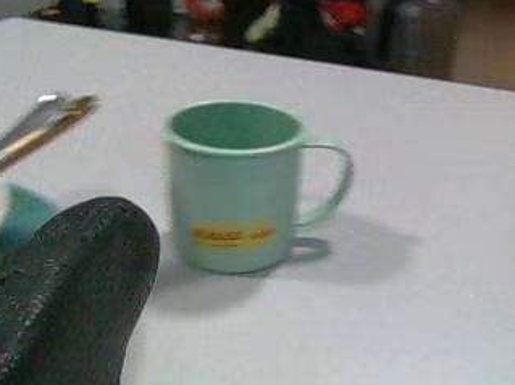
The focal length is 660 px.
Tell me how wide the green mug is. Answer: approximately 4.3 in
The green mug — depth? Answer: approximately 13.8 in
